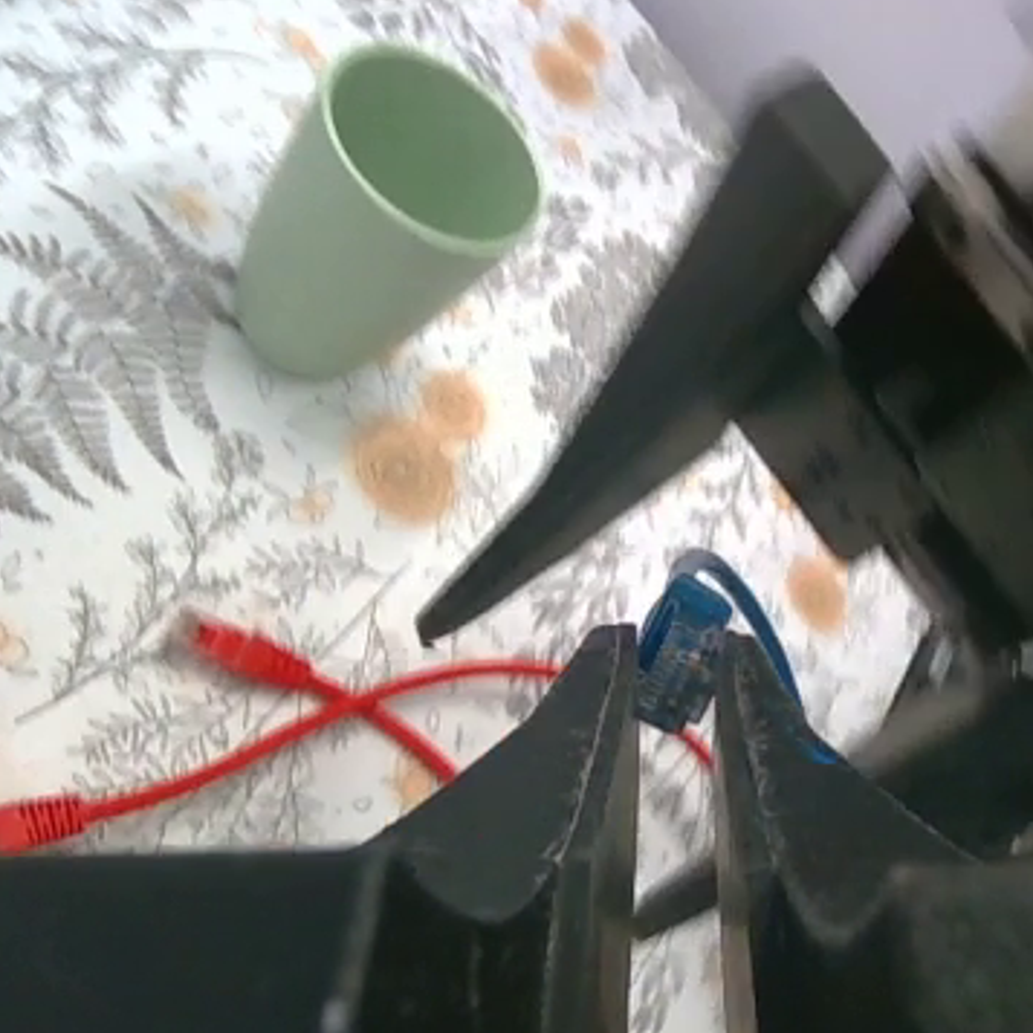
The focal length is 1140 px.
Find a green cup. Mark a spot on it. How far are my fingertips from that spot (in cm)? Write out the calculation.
Where the fingertips would meet: pixel (675, 657), depth: about 14.9 cm
Green cup: pixel (429, 198), depth: about 39.8 cm
Ahead = object depth - fingertip depth = 39.8 - 14.9 = 24.9 cm
Right of the fingertips: about -8.9 cm
Down from the fingertips: about -13.1 cm
Total distance = sqrt(ahead^2 + right^2 + down^2) = sqrt(24.9^2 + (-8.9)^2 + (-13.1)^2) = 29.5 cm
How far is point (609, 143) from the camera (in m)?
0.60
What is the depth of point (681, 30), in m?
0.72
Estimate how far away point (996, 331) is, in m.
0.18
